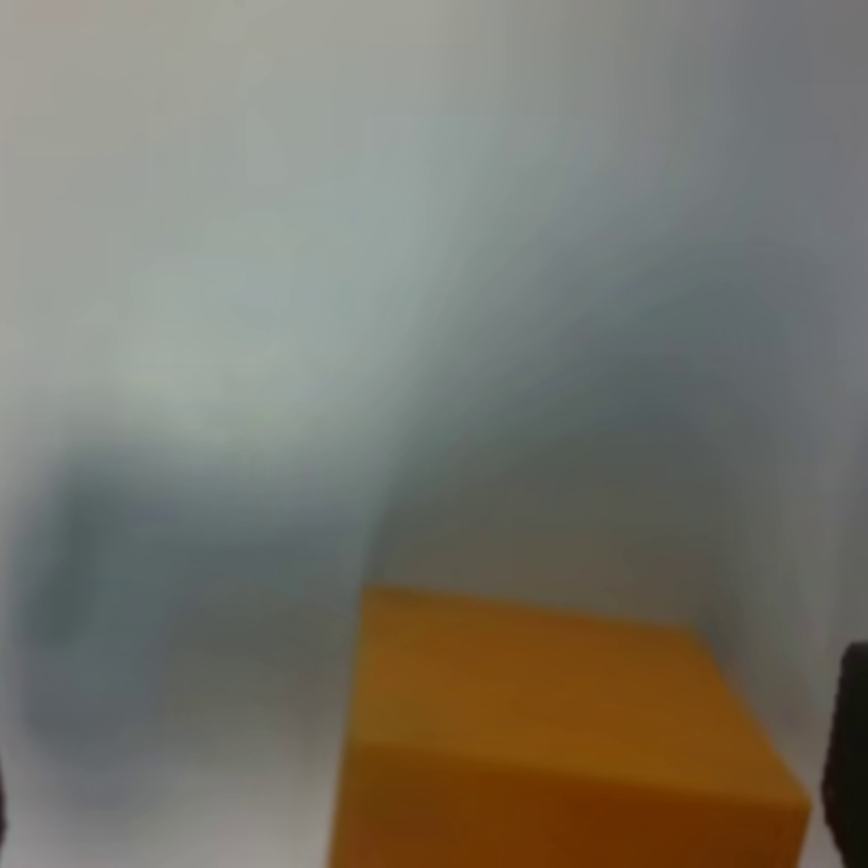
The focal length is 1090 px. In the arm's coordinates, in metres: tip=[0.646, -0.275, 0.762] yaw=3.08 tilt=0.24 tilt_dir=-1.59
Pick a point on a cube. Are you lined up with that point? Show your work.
Cube: at (559, 742)
Where the gripper would land: (400, 720)
Error right in the picture ≈ 0.016 m
Error up in the picture ≈ 0.003 m
Picture right, in the arm's axes = (cos(yaw), sin(yaw)) = (cos(3.08), sin(3.08)) = (-0.998, 0.062)
Picture up, in the arm's axes = (-sin(yaw), cos(yaw)) = (-0.062, -0.998)
Move = error right · picture right + error up · picture up = 0.016 · (-0.998, 0.062) + 0.003 · (-0.062, -0.998) = (-0.016, -0.002) m
Goal = tip + move = (0.646, -0.275) + (-0.016, -0.002) = (0.630, -0.277) m
Length of the move = √((-0.016)² + (-0.002)²) = 0.016 m
Lined up (within 0.02 m)? 0.016 < 0.02, so yes
